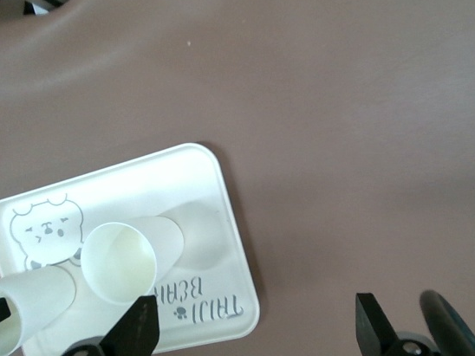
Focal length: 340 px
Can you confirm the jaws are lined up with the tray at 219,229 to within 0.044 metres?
No.
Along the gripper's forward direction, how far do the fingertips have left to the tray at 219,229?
0.207 metres.
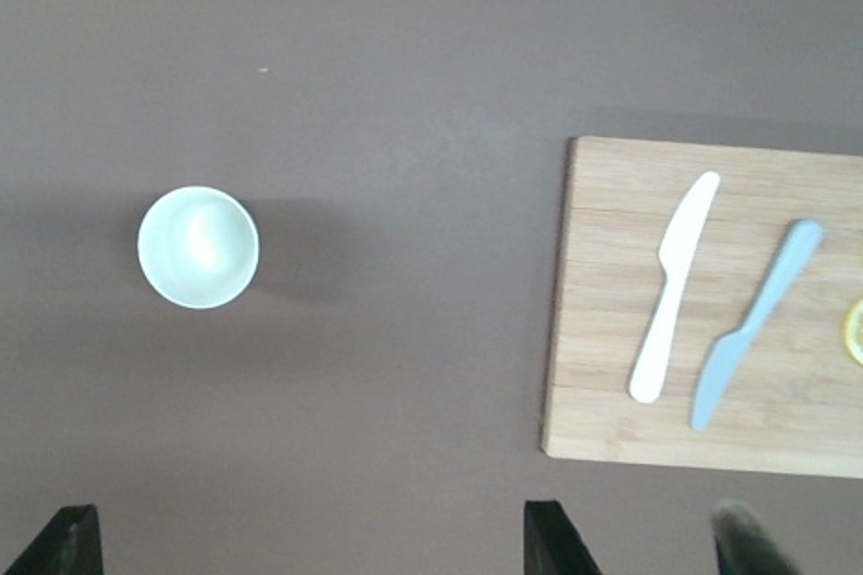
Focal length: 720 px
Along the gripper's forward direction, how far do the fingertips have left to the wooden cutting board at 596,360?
0.354 metres.
